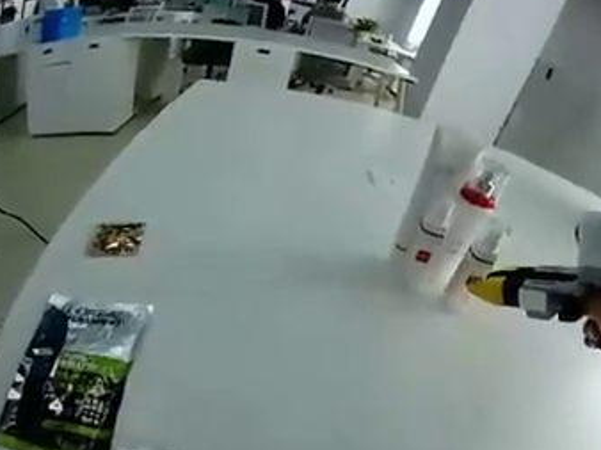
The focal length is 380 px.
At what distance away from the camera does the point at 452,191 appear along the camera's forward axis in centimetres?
37.6

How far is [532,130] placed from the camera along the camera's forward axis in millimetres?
2926

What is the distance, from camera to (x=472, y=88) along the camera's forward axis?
8.297 feet

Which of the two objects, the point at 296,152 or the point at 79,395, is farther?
the point at 296,152

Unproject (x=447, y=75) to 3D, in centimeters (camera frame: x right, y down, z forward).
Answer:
(99.8, -116.6, 249.5)

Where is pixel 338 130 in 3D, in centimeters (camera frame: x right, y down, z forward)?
(7.9, -21.9, 84.5)

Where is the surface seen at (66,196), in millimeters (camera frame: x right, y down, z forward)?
(-1241, -233, 1719)

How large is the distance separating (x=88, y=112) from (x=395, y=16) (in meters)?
4.34

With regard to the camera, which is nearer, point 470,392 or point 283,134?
point 470,392

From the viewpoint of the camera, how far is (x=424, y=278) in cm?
40.6

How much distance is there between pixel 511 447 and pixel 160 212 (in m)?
0.47

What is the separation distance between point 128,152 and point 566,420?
722 mm

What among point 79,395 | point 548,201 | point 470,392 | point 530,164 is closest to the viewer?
point 79,395

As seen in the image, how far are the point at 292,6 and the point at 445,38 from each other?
7.043 feet

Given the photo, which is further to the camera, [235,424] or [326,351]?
[326,351]

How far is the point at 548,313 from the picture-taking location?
0.956 ft

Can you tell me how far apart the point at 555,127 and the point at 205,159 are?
3190 mm

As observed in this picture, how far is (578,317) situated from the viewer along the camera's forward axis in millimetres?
270

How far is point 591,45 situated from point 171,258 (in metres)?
3.59

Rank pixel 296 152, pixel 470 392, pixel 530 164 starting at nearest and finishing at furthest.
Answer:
1. pixel 470 392
2. pixel 296 152
3. pixel 530 164

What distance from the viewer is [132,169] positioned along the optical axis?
0.53m

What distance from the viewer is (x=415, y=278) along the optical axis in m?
0.41

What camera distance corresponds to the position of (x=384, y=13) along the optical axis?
4.80 meters
